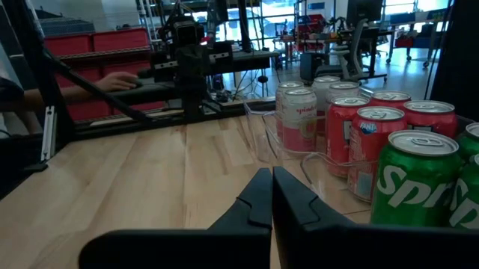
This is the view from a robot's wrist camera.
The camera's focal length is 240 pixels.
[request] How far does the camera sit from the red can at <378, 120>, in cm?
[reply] About 29.6 centimetres.
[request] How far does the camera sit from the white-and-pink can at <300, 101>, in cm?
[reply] About 44.0 centimetres.
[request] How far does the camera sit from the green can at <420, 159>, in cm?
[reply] About 21.4 centimetres.
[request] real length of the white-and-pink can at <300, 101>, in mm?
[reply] About 120 millimetres.
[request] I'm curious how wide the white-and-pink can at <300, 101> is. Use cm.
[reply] About 6.0 centimetres.
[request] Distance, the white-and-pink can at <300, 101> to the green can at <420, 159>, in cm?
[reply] About 24.7 centimetres.
